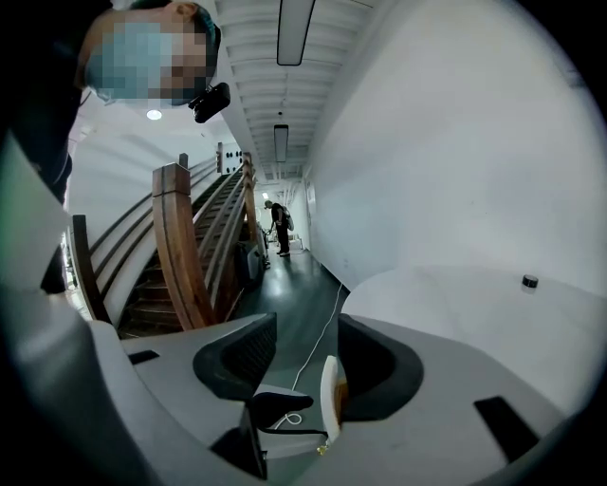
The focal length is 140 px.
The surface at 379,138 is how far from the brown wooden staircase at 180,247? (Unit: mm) 1332 millimetres
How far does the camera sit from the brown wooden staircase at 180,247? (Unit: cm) 56.1 centimetres
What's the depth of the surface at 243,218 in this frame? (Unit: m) 2.355 metres
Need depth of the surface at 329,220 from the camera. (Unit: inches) 82.3 inches
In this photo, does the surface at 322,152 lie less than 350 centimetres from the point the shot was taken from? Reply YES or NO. YES
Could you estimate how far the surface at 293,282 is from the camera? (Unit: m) 2.301 metres
